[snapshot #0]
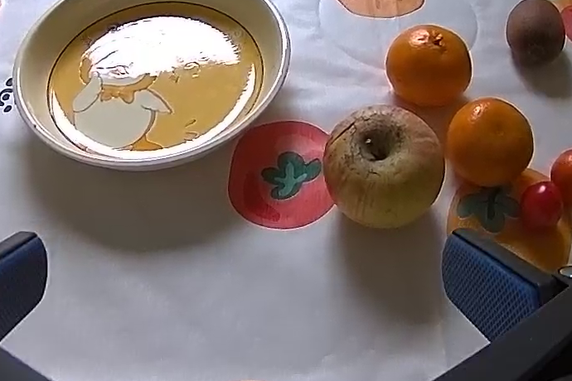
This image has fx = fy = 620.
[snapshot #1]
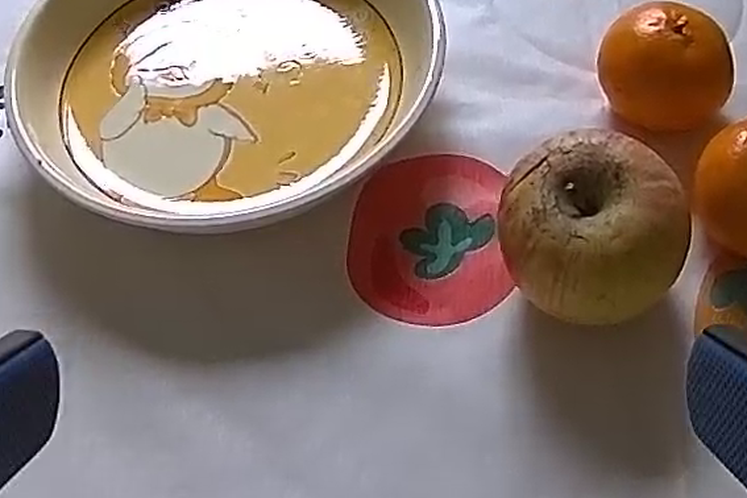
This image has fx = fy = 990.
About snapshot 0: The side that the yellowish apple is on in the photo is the right.
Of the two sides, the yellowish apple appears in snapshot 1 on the right.
